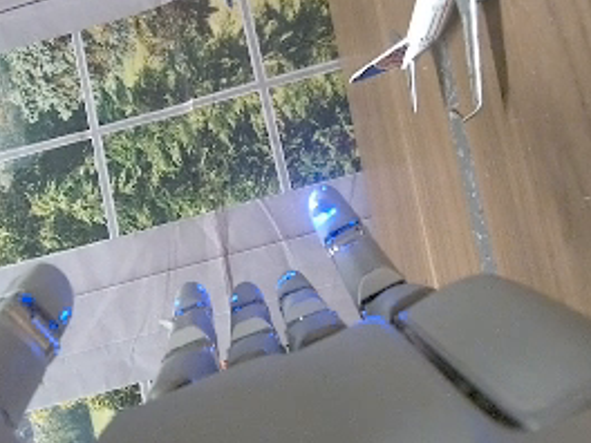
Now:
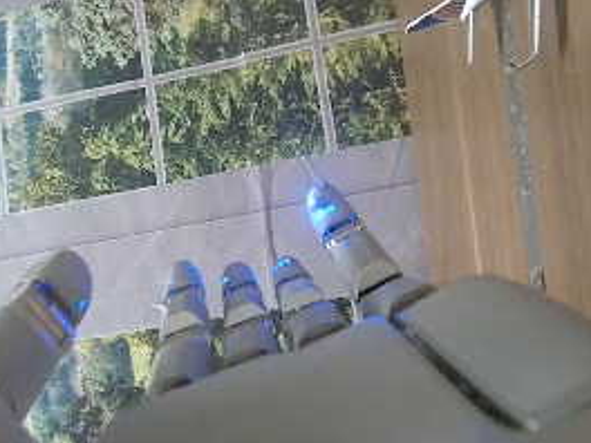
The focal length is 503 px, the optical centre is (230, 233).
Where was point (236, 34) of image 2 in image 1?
[182, 81]
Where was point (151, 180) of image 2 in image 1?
[102, 233]
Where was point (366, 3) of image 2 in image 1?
[308, 44]
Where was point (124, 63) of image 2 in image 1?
[68, 116]
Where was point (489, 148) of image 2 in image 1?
[440, 190]
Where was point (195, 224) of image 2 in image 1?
[153, 276]
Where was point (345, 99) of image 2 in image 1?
[296, 139]
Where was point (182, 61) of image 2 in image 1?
[129, 110]
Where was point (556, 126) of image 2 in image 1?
[505, 173]
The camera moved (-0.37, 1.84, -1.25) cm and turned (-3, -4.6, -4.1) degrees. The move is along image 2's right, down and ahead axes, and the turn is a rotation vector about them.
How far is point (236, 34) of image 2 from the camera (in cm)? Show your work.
Same point in image 1: (182, 81)
Lens distortion: small, but non-square pixels can throw off triangulation
Depth ≈ 56.6 cm
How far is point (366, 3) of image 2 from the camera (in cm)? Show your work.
Same point in image 1: (308, 44)
Lens distortion: small, but non-square pixels can throw off triangulation
Depth ≈ 54.6 cm
